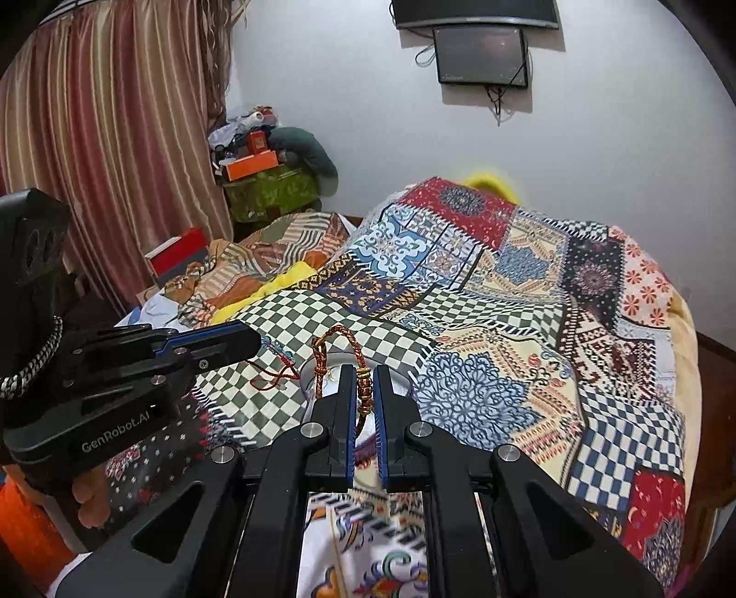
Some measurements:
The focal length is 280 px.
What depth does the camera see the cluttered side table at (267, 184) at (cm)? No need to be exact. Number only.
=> 139
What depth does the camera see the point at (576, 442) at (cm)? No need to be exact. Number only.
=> 16
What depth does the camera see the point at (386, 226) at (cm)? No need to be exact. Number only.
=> 52
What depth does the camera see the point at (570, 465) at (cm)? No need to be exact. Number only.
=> 15
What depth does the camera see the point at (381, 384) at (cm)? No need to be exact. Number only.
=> 10
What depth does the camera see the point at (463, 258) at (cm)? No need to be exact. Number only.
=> 50
